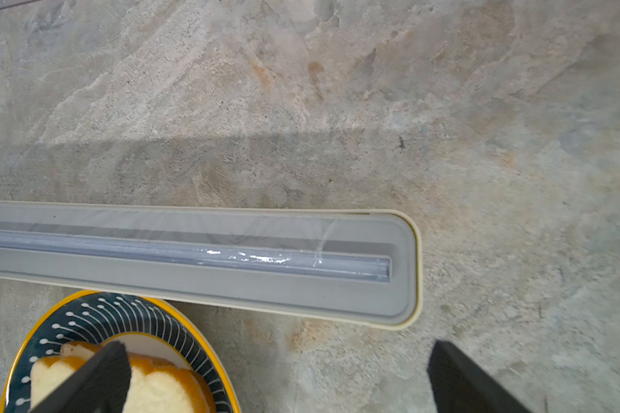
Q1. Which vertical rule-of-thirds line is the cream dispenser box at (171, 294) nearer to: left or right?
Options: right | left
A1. left

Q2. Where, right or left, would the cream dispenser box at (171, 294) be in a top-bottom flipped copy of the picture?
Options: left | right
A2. left

